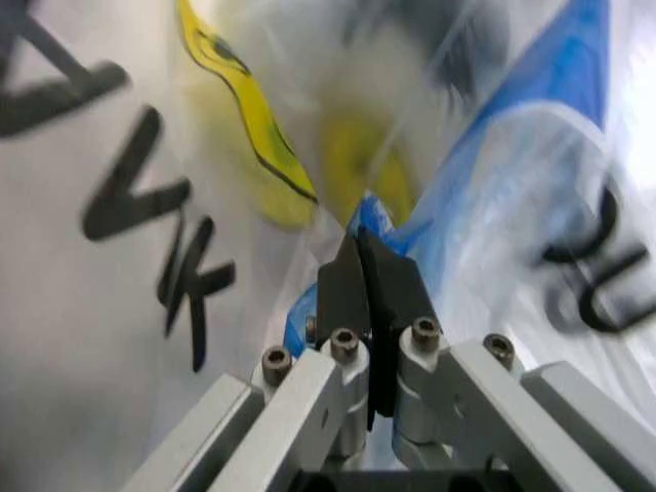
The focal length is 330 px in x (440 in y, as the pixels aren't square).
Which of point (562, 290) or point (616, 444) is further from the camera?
point (562, 290)

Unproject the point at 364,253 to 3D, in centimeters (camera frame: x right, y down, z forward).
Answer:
(1.5, 0.1, 12.8)

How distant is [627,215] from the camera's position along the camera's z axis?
133mm

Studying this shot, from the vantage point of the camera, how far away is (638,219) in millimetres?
132

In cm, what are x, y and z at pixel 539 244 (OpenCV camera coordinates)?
(9.7, -0.2, 14.9)

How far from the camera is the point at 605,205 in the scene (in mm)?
136

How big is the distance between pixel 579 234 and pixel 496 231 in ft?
0.106

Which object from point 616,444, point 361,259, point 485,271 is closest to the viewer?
point 616,444

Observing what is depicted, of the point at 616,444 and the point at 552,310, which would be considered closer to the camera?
the point at 616,444

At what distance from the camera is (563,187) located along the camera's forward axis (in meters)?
0.144

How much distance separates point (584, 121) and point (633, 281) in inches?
2.07

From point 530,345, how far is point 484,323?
0.021 m

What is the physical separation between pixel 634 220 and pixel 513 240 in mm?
43

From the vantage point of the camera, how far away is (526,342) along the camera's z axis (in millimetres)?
156

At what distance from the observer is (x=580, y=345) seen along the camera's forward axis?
5.71 inches

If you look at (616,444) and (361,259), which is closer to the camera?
(616,444)

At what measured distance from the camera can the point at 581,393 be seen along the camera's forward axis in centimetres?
6.9

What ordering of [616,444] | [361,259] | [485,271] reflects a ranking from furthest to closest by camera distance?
[485,271] → [361,259] → [616,444]

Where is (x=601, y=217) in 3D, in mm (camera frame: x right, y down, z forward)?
(114, -10, 136)

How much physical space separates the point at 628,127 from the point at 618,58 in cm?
2.2

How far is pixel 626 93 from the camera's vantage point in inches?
5.33

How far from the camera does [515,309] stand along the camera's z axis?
15.7 centimetres

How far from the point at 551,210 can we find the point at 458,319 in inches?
2.29
